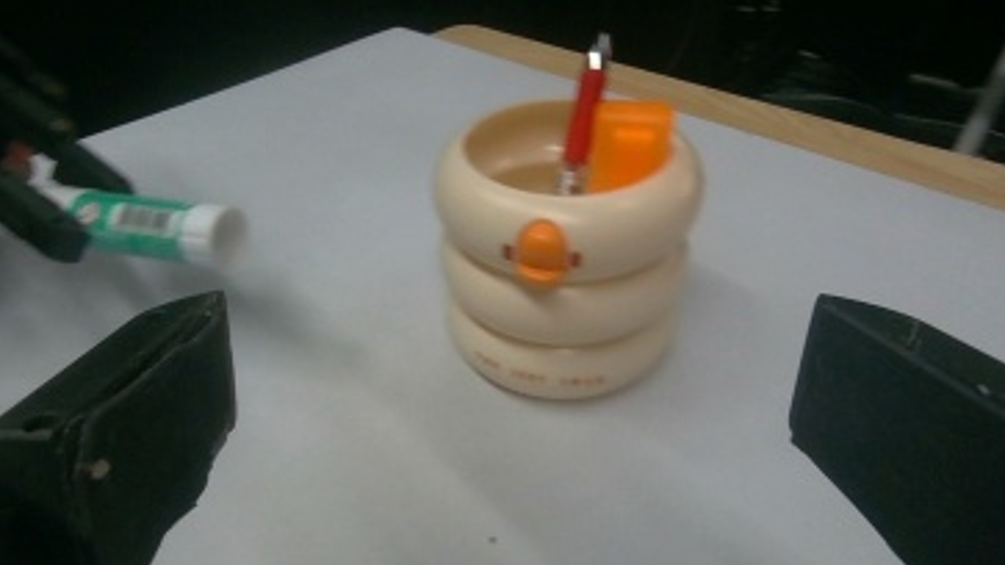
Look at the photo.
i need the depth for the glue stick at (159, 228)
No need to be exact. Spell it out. Twenty-three centimetres
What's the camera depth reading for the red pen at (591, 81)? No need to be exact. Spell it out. Twenty-four centimetres
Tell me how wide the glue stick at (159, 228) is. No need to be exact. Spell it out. Two centimetres
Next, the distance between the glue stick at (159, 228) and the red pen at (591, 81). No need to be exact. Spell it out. Eighteen centimetres
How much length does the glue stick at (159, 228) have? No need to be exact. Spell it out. Seven centimetres
